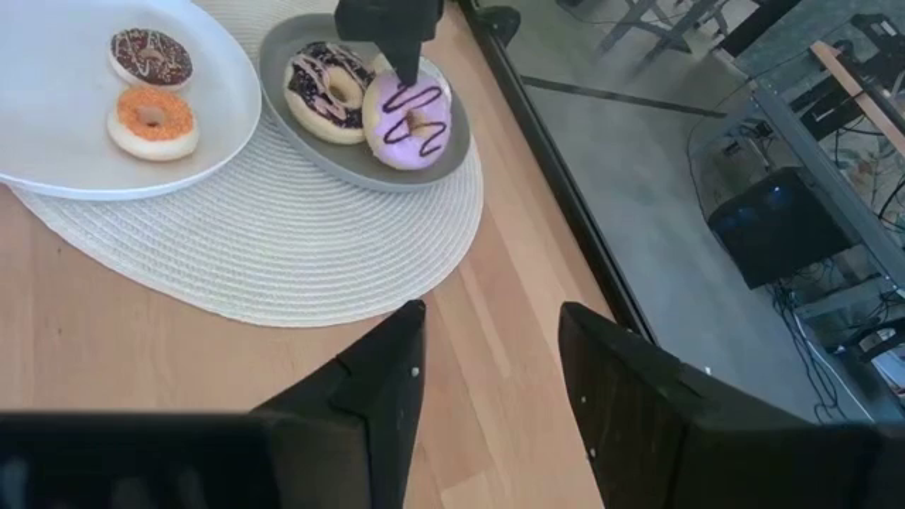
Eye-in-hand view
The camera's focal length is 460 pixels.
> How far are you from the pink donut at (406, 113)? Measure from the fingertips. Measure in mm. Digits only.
289
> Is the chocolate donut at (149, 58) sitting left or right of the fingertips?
left
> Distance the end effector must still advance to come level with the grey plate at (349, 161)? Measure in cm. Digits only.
27.6
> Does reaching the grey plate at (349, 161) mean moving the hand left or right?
left
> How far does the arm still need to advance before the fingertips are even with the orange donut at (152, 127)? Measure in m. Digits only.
0.195
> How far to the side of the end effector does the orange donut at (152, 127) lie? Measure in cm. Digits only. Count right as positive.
-19.6
